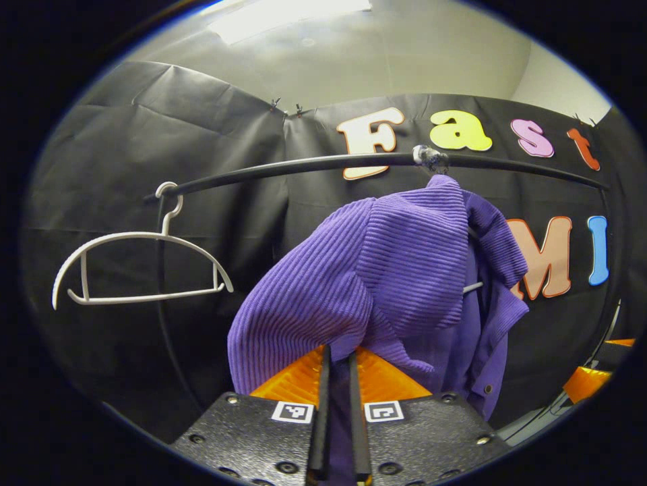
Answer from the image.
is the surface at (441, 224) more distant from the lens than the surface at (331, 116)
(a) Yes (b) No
b
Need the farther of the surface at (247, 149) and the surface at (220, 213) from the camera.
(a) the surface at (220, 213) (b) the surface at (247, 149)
b
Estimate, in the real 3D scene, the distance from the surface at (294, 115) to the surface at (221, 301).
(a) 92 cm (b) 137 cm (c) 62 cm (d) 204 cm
a
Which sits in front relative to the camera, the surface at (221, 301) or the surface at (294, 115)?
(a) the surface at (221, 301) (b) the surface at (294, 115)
a
